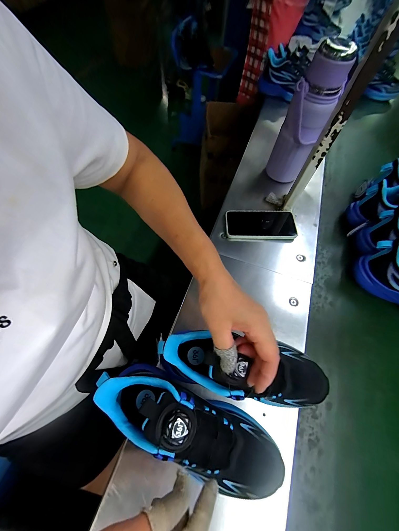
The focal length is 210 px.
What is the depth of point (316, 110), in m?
0.43
